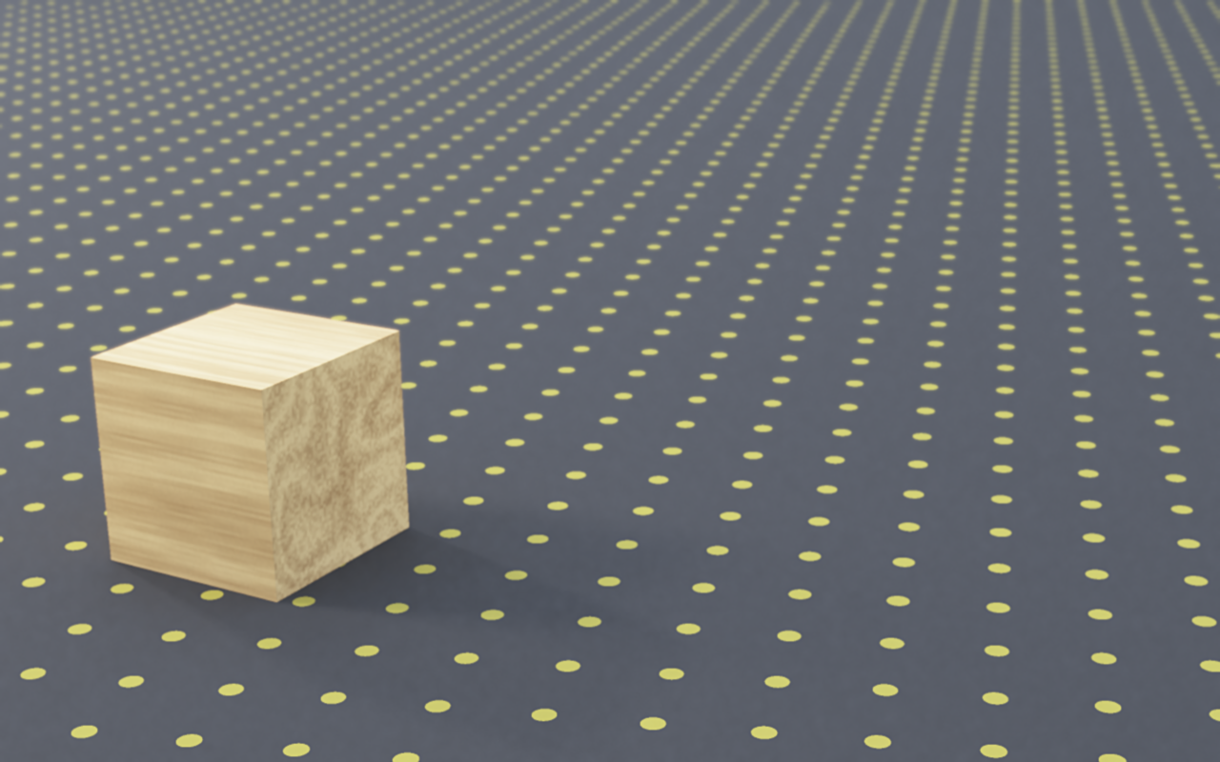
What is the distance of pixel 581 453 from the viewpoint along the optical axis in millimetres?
434

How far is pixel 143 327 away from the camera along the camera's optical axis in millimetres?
533

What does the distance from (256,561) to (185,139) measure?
1.477 feet

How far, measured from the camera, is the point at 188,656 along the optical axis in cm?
34.1

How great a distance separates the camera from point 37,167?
735 millimetres

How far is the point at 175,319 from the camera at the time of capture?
0.540 meters

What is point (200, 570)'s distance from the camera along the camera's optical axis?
14.58 inches

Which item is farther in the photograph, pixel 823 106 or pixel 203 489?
pixel 823 106

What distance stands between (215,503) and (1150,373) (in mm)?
237

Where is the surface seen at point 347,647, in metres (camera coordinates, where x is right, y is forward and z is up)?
(-0.046, 0.344, -0.046)

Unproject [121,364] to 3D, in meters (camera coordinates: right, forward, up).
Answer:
(-0.090, 0.366, 0.003)

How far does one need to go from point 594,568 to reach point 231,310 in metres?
0.092

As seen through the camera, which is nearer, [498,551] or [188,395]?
[188,395]

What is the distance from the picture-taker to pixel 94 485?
42.1 cm

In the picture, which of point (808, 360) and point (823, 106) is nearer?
point (808, 360)

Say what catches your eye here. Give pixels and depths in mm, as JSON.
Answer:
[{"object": "cube", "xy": [252, 448], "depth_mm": 355}]

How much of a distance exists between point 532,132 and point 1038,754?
513mm

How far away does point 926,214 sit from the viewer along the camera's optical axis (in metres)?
0.642
